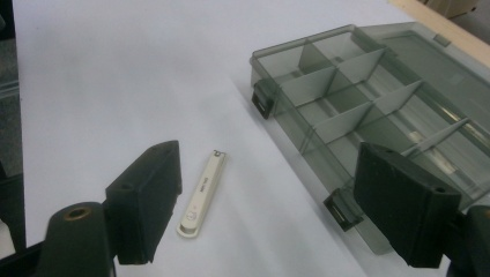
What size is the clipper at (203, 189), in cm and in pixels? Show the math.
Physical size ≈ 7.0 cm
Endpoints: (185, 237), (219, 151)
Size in the image = √((219 − 185)² + (237 − 151)²) = 92 px
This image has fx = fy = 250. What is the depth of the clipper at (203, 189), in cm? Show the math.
Distance = focal length × physical size ÷ size in the image = 250 × 7.0 ÷ 92 = 19.0 cm
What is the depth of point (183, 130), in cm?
23.1
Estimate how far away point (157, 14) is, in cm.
33.0
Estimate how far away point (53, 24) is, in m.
0.30
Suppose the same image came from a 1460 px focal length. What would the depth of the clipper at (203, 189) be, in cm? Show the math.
Distance = focal length × physical size ÷ size in the image = 1460 × 7.0 ÷ 92 = 111.1 cm
